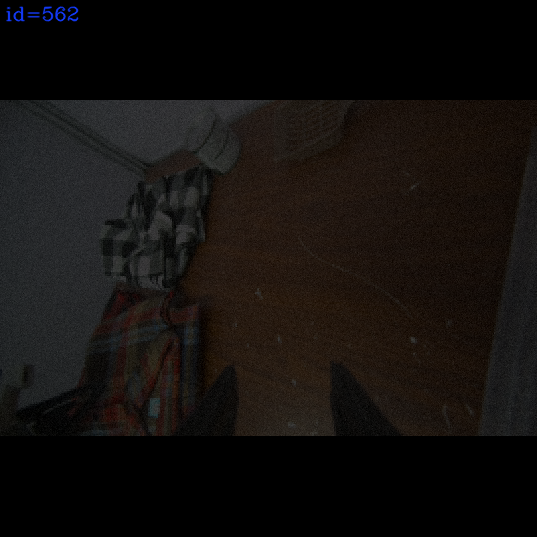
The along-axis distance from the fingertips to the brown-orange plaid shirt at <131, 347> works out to 16.6 centimetres.
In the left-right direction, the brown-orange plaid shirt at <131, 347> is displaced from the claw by 24.5 centimetres left.
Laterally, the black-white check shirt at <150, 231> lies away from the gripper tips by 26.9 centimetres left.
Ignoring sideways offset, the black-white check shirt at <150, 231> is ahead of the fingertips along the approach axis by 33.3 centimetres.
